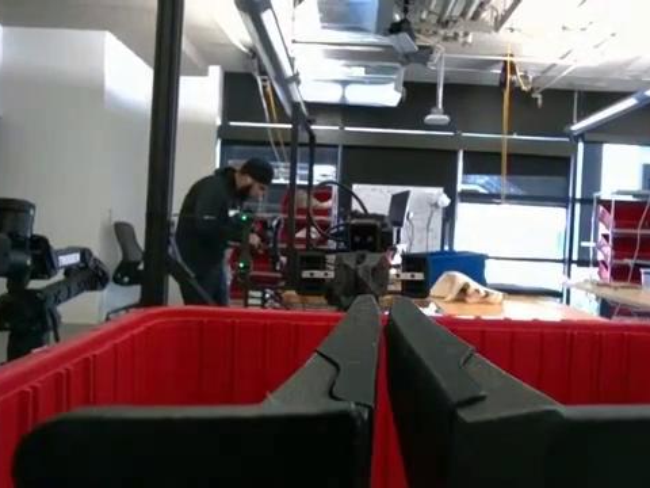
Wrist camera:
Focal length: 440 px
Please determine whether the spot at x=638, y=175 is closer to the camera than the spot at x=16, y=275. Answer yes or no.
No
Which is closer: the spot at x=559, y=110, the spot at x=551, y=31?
The closer one is the spot at x=551, y=31.
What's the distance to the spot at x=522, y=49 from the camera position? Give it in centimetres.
Close to 425 cm.
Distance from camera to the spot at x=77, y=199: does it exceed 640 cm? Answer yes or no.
No
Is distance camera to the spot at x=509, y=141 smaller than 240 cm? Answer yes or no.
No
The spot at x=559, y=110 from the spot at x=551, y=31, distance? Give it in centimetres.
That's roughly 151 cm.
